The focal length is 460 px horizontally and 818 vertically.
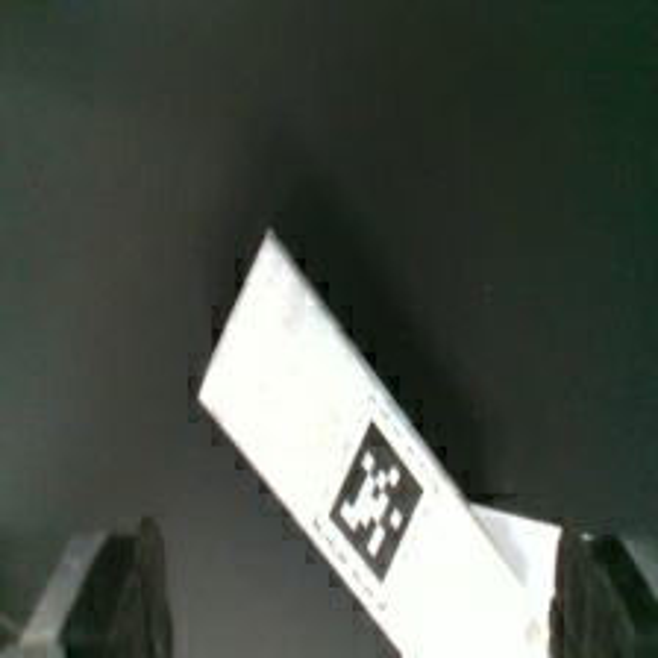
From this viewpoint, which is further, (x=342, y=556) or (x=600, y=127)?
(x=600, y=127)

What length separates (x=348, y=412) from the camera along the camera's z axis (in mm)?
126

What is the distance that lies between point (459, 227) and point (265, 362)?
0.242ft

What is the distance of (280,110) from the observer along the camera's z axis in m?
0.146

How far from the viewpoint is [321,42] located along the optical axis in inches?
5.73

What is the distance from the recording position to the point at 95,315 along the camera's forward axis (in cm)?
14.4

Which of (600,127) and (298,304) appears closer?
(298,304)

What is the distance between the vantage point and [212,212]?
0.479 ft

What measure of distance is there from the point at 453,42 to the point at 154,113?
9.5 centimetres

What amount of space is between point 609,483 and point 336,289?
11.1 centimetres

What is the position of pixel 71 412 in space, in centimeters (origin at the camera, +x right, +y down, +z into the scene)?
(-8.2, 1.6, 14.6)

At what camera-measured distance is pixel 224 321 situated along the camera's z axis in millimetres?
150

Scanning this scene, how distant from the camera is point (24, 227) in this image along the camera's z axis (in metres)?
0.140

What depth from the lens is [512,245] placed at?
0.160 metres

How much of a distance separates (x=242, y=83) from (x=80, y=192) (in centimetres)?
5.2

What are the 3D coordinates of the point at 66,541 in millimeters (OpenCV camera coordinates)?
(-86, 39, 150)

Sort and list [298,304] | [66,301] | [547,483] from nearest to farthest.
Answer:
[298,304] < [66,301] < [547,483]

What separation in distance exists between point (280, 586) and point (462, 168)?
0.101 m

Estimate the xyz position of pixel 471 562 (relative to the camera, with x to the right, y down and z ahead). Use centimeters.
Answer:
(4.0, 3.9, 13.5)

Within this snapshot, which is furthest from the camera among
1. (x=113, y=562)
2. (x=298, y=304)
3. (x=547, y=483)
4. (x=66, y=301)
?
(x=547, y=483)

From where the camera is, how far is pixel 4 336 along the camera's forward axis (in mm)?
141

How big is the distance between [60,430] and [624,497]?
198mm
